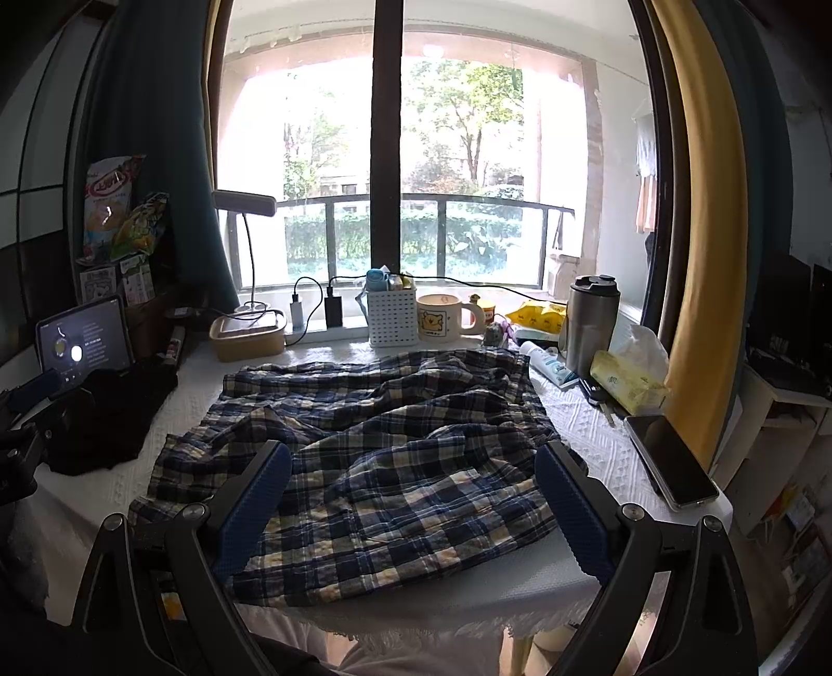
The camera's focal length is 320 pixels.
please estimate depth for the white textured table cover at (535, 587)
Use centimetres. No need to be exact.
19 cm
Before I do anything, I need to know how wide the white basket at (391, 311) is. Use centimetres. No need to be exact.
9 cm
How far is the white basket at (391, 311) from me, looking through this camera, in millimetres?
609 mm
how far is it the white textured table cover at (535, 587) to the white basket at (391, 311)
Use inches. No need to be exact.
20 in
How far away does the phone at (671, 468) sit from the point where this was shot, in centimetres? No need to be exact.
25 cm
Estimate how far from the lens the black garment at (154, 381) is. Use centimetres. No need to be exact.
44 cm
